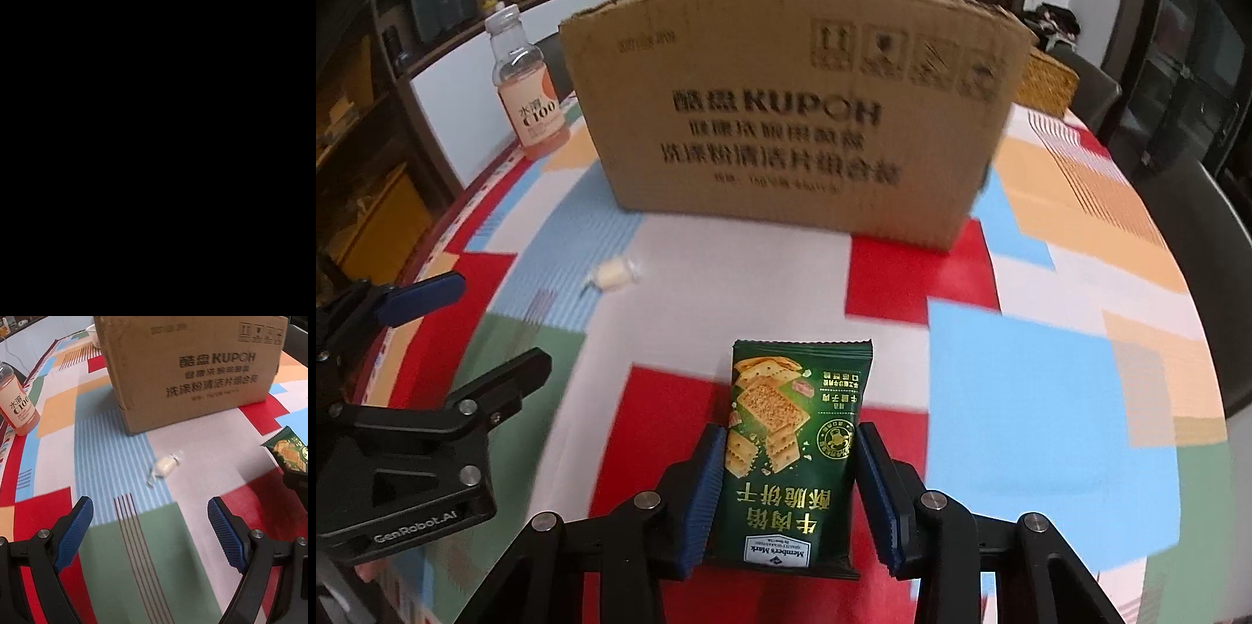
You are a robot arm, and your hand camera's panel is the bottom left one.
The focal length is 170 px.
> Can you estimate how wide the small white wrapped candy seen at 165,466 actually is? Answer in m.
0.020
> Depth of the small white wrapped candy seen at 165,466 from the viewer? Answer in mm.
184
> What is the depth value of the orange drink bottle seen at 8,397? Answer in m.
0.209
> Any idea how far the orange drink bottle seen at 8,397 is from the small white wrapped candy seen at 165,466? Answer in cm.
27.8
